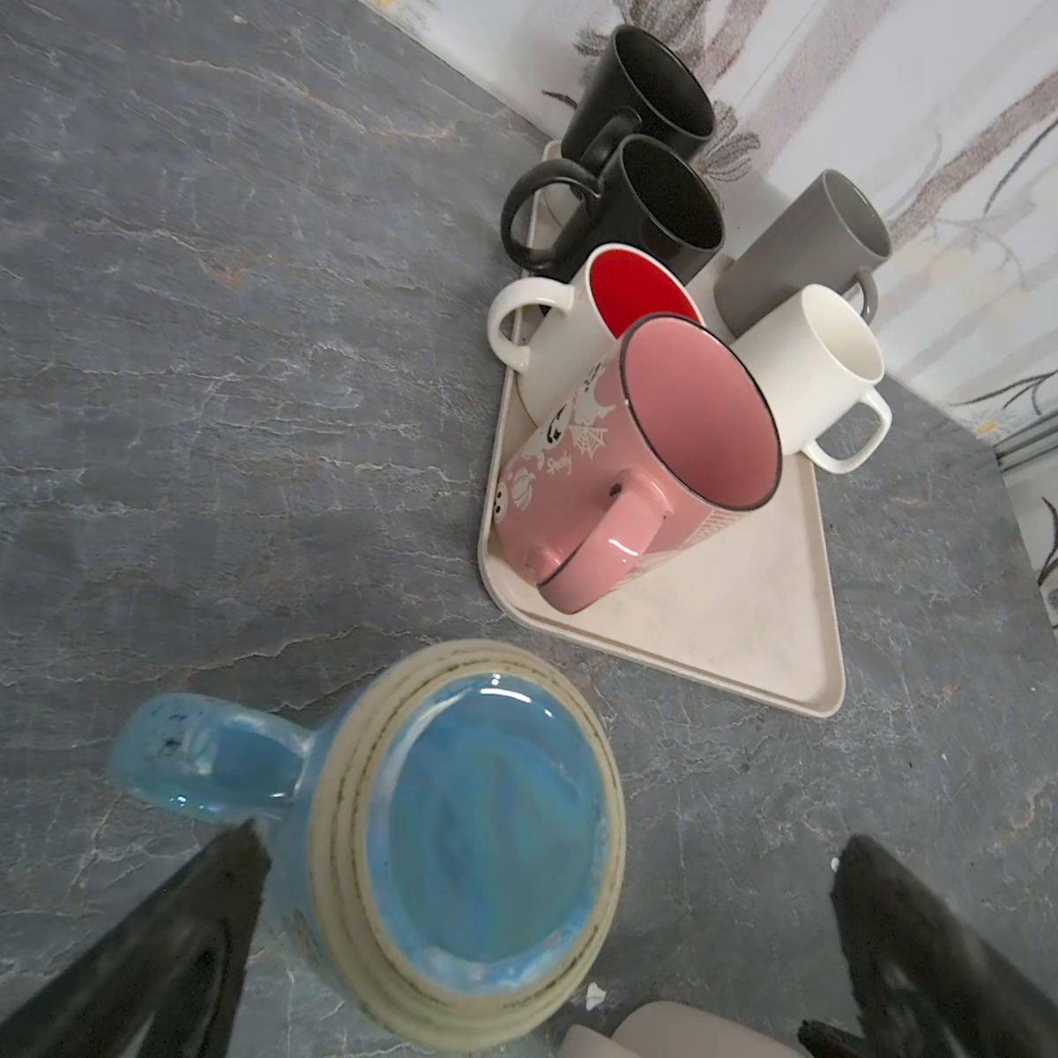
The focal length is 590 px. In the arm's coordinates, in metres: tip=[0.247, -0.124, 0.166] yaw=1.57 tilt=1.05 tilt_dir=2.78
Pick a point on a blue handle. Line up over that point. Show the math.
Blue handle: pixel (208, 758)
Spot straight below the gripper: (431, 861)
Error right in the picture ≈ -0.047 m
Error up in the picture ≈ 0.019 m
Picture right, in the arm's axes = (cos(yaw), sin(yaw)) = (cos(1.57), sin(1.57)) = (0.001, 1.000)
Picture up, in the arm's axes = (-sin(yaw), cos(yaw)) = (-1.000, 0.001)
Move = error right * picture right + error up * picture up = -0.047 * (0.001, 1.000) + 0.019 * (-1.000, 0.001) = (-0.019, -0.047) m
Target = tip + move = (0.247, -0.124) + (-0.019, -0.047) = (0.228, -0.171) m
Length of the move = sqrt((-0.019)^2 + (-0.047)^2) = 0.051 m
Lined up before moving (within 0.02 m)? 0.051 >= 0.02, so no
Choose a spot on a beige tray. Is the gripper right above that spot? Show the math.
Beige tray: pixel (726, 614)
Spot straight below the gripper: (431, 861)
Error right in the picture ≈ 0.229 m
Error up in the picture ≈ 0.124 m
Picture right, in the arm's axes = (cos(yaw), sin(yaw)) = (cos(1.57), sin(1.57)) = (0.001, 1.000)
Picture up, in the arm's axes = (-sin(yaw), cos(yaw)) = (-1.000, 0.001)
Move = error right * picture right + error up * picture up = 0.229 * (0.001, 1.000) + 0.124 * (-1.000, 0.001) = (-0.124, 0.229) m
Target = tip + move = (0.247, -0.124) + (-0.124, 0.229) = (0.123, 0.105) m
Length of the move = sqrt((-0.124)^2 + 0.229^2) = 0.260 m
Lined up (within 0.02 m)? 0.260 >= 0.02, so no
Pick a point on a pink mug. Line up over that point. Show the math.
Pink mug: pixel (649, 460)
Spot straight below the gripper: (431, 861)
Error right in the picture ≈ 0.070 m
Error up in the picture ≈ 0.117 m
Picture right, in the arm's axes = (cos(yaw), sin(yaw)) = (cos(1.57), sin(1.57)) = (0.001, 1.000)
Picture up, in the arm's axes = (-sin(yaw), cos(yaw)) = (-1.000, 0.001)
Move = error right * picture right + error up * picture up = 0.070 * (0.001, 1.000) + 0.117 * (-1.000, 0.001) = (-0.117, 0.070) m
Target = tip + move = (0.247, -0.124) + (-0.117, 0.070) = (0.130, -0.054) m
Length of the move = sqrt((-0.117)^2 + 0.070^2) = 0.136 m
Lined up before moving (within 0.02 m)? 0.136 >= 0.02, so no
